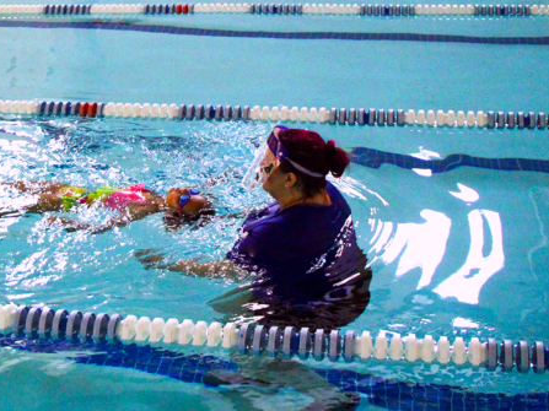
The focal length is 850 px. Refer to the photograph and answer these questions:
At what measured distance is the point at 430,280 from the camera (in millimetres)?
3005

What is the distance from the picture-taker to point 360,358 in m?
2.47

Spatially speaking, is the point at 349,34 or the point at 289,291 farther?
the point at 349,34

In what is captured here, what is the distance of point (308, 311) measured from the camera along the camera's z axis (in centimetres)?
255

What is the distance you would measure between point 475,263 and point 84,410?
1.56 m

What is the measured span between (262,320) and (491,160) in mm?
1932

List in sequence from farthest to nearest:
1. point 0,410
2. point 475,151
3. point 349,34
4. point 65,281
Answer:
1. point 349,34
2. point 475,151
3. point 65,281
4. point 0,410

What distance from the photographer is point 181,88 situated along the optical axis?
4889 millimetres

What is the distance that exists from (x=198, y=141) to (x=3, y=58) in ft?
6.97

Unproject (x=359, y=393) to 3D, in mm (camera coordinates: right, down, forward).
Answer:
(227, 515, 2381)

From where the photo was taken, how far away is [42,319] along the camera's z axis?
8.16 ft

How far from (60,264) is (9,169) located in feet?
3.07

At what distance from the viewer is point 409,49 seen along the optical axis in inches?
226

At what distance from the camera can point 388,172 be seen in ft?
12.8

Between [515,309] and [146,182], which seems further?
[146,182]

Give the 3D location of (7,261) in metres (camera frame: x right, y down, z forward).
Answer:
(-0.95, 0.20, 2.93)

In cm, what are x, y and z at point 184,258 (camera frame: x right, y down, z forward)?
(-31, 19, 296)

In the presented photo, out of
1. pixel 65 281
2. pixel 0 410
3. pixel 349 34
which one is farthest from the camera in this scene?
pixel 349 34

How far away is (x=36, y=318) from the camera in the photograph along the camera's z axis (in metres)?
2.49

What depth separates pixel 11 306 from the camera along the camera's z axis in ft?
8.33

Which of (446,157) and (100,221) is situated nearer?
(100,221)

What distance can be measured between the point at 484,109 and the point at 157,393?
2.89 metres

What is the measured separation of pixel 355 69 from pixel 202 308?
118 inches
